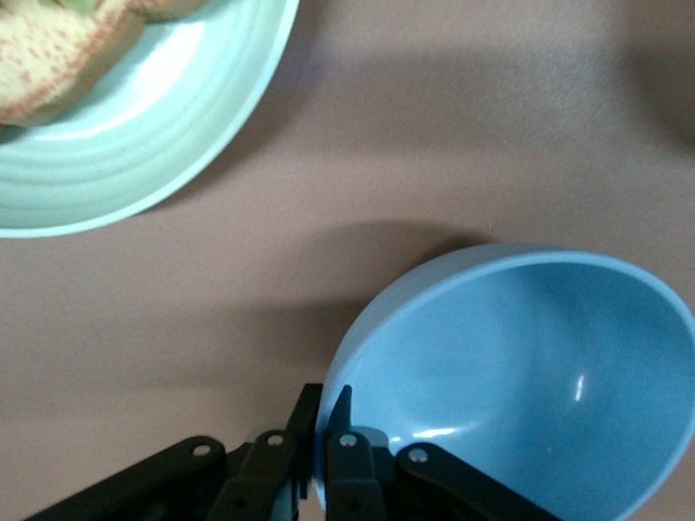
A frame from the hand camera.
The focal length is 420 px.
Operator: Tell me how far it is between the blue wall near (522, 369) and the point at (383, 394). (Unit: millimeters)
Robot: Roughly 61 millimetres.
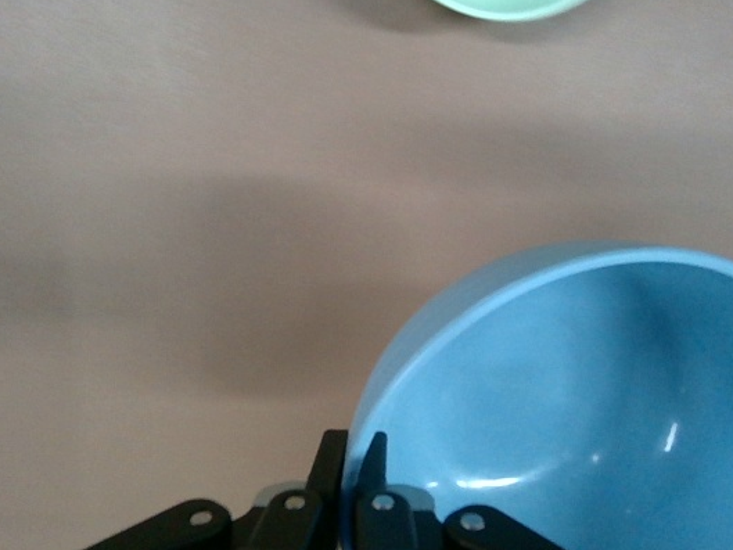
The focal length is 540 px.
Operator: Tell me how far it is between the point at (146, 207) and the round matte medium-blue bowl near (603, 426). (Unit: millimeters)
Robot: Roughly 256 millimetres.
